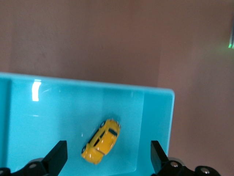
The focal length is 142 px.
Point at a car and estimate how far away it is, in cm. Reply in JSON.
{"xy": [101, 141], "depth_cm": 29.3}
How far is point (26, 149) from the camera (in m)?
0.283
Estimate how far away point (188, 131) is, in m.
0.440
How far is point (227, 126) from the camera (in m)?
0.505
